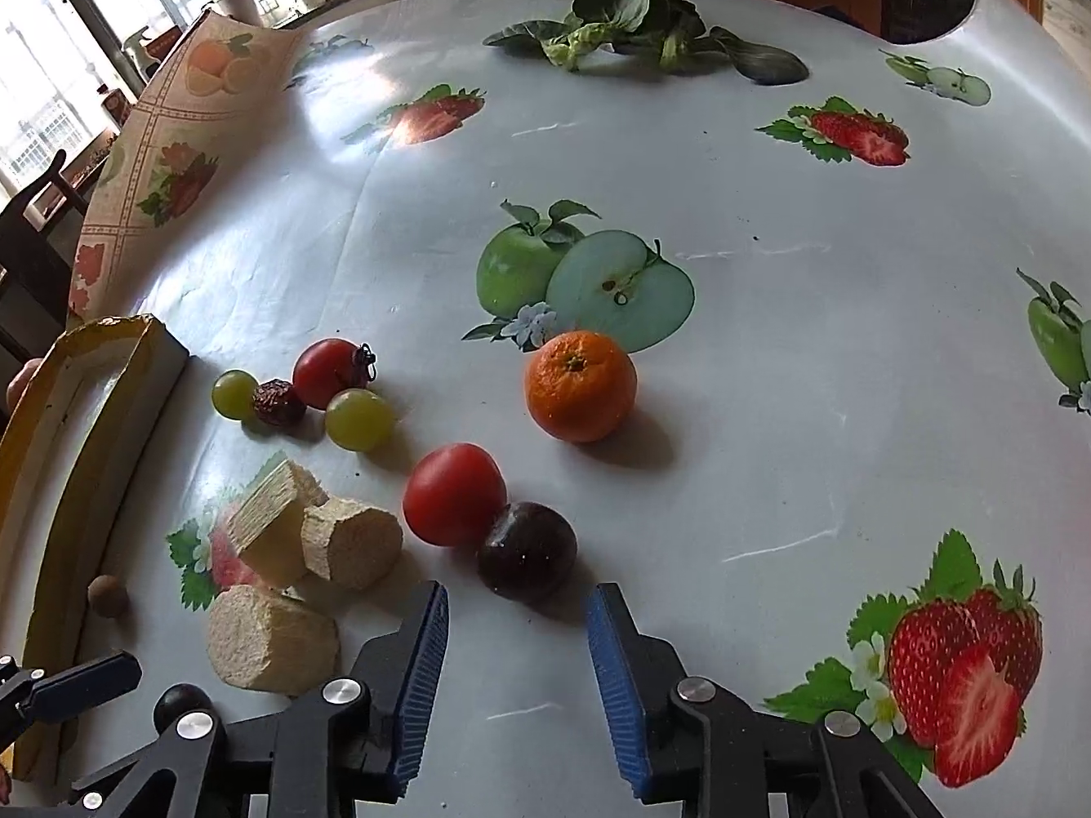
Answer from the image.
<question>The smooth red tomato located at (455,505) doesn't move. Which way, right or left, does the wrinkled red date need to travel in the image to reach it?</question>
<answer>right</answer>
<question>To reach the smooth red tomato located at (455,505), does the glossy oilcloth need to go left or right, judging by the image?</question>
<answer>left</answer>
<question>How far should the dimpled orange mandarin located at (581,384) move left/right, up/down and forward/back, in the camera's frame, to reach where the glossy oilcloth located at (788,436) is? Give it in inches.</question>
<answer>2.6 right, 0.6 down, 0.2 back</answer>
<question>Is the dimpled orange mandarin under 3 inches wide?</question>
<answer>yes</answer>
